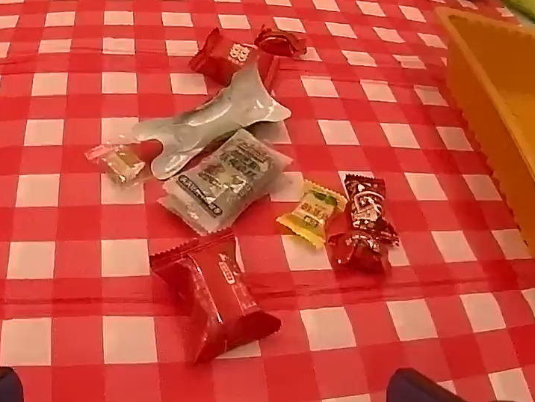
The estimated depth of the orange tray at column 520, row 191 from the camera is 0.36 m.
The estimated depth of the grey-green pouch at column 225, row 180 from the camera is 0.34 m.
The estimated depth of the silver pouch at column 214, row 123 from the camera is 0.37 m.
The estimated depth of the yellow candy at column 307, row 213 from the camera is 0.34 m.
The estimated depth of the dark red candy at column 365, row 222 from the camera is 0.34 m.
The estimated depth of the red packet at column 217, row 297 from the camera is 0.28 m.
